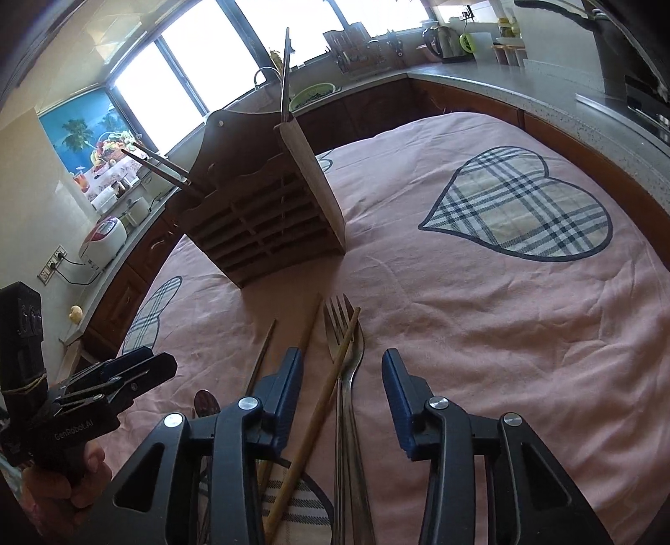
Please report the distance between the lens and the surface at (x=413, y=291). (in cm) Answer in JSON. Answer: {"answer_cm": 19.4}
Need the closer of the surface at (x=295, y=463) and the surface at (x=228, y=229) to the camera. Answer in JSON. Answer: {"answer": "surface at (x=295, y=463)"}
Quick check: how far is the surface at (x=199, y=403) from the surface at (x=413, y=291)? (in cm) Answer in JSON. Answer: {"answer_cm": 21.2}
Verify: the surface at (x=250, y=216) has smaller depth from the camera than the surface at (x=372, y=171). Answer in JSON. Answer: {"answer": true}
Estimate how far from the lens the surface at (x=149, y=384) is. (in cm) Answer in JSON. Answer: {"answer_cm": 12.5}
Distance, the surface at (x=372, y=171) to the surface at (x=250, y=216)? (in cm) Answer in JSON. Answer: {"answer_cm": 20.1}
